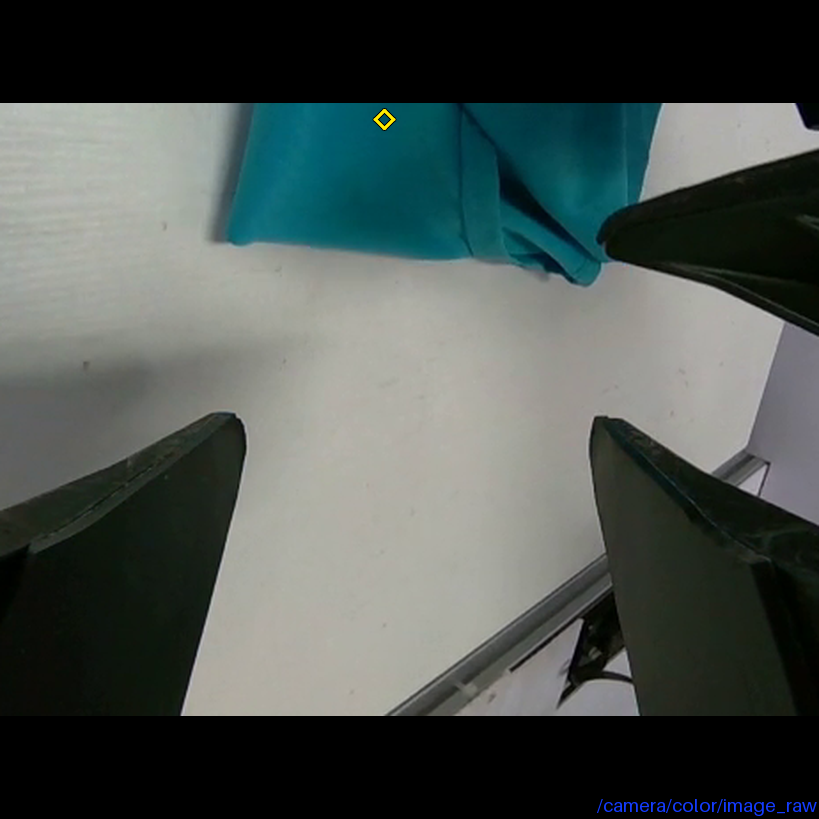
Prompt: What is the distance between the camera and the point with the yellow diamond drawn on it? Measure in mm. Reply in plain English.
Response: The camera is 217 mm from the point with the yellow diamond drawn on it.

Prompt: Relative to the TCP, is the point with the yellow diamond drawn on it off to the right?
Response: No

